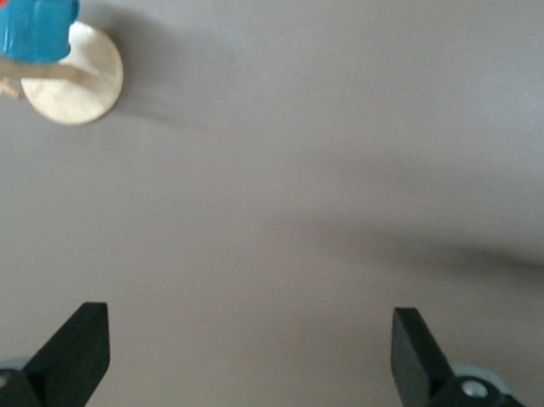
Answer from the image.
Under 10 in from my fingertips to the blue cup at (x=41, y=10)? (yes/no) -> No.
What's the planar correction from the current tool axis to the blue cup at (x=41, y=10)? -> 8.7 in left, 6.7 in up.
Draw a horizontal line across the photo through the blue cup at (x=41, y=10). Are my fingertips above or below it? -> Below.
